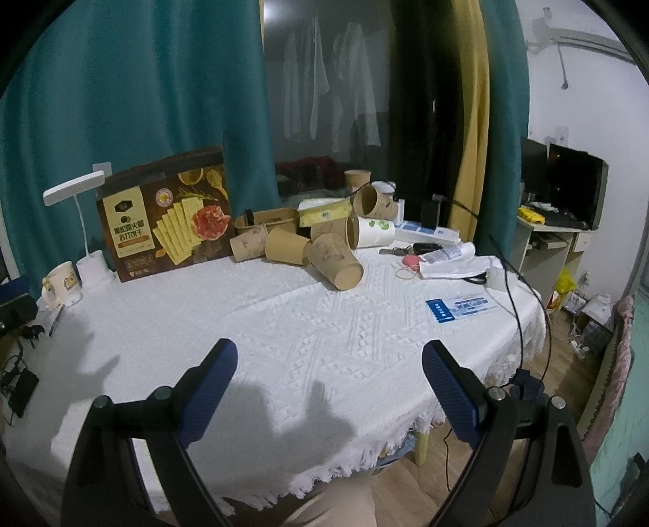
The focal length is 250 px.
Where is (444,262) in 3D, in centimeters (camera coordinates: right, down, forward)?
(22.4, -1.8, 44.3)

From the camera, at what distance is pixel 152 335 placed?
1.041 feet

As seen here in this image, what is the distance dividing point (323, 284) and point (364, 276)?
0.077m

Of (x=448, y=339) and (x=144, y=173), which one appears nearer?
(x=448, y=339)

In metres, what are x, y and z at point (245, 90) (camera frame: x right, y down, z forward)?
(-0.194, -0.425, 0.446)

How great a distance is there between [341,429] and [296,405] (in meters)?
0.055

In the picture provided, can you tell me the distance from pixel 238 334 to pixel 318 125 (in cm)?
112.0

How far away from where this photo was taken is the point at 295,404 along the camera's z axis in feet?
0.767

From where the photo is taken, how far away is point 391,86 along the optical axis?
0.986m

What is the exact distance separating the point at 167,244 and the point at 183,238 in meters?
0.045

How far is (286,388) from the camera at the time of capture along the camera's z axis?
0.829ft

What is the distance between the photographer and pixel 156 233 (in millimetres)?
460

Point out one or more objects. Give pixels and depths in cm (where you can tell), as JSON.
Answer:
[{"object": "cracker box", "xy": [166, 214], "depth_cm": 45.4}, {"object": "mug", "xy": [61, 283]}, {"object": "white cup", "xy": [371, 230], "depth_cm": 51.3}, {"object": "white desk lamp", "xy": [93, 270]}, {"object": "black cable", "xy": [505, 261]}]

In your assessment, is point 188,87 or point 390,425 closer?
point 390,425

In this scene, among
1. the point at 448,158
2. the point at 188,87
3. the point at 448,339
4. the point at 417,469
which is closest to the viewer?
the point at 448,339

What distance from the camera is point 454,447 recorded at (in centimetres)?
64.3

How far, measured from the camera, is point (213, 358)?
91 mm

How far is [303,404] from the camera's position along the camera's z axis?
23.4 cm
